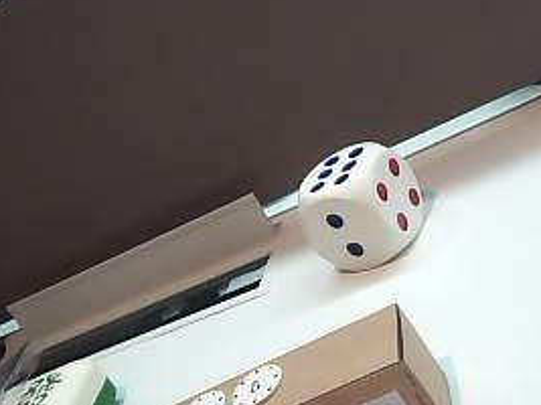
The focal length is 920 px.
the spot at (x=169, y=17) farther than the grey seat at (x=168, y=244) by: Not in view.
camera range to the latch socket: Not in the image.
the spot at (x=377, y=31) observed depth: 0.85 m.
